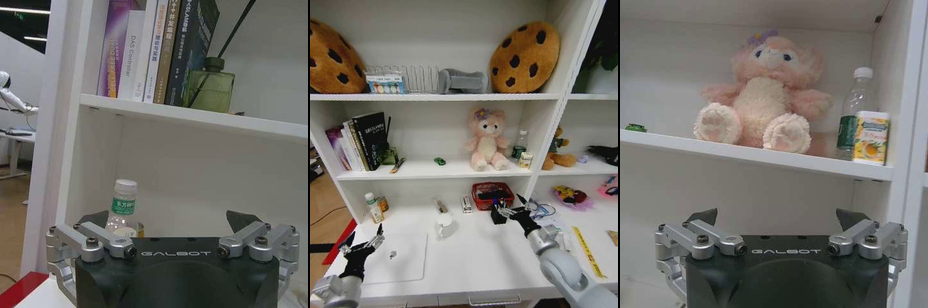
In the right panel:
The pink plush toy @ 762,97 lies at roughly 46 cm from the camera.
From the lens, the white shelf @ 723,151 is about 36 cm away.
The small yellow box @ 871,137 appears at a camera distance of 36 cm.
